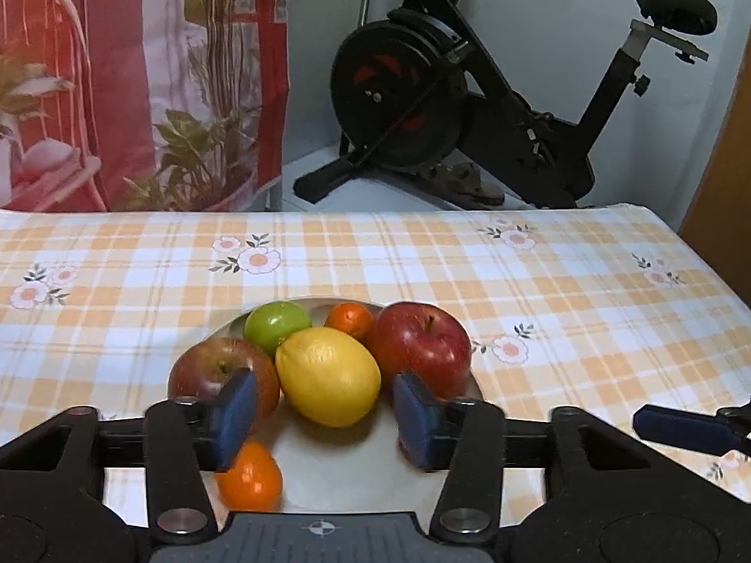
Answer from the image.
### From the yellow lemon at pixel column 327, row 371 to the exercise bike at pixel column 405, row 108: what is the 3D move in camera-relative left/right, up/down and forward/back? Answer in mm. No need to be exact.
Right: 235mm, then up: 511mm, then forward: 1050mm.

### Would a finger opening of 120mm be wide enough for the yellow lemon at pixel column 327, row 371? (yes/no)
Yes.

